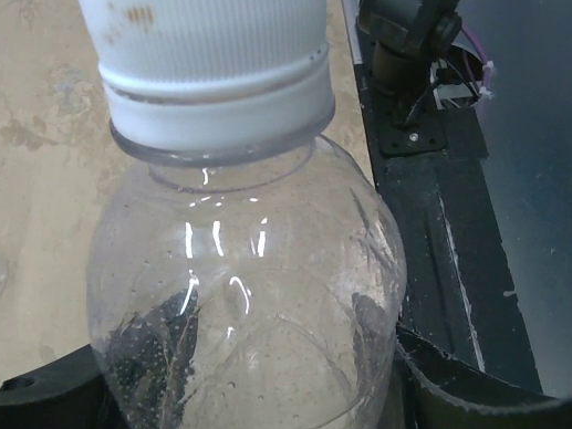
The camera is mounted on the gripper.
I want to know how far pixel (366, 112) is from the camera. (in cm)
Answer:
~48.5 cm
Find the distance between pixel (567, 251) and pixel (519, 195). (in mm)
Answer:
~70 mm
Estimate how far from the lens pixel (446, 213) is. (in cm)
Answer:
~42.8 cm
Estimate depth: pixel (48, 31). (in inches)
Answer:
~22.0 in
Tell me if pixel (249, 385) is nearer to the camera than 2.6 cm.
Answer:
No
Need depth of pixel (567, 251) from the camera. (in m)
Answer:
~0.405 m
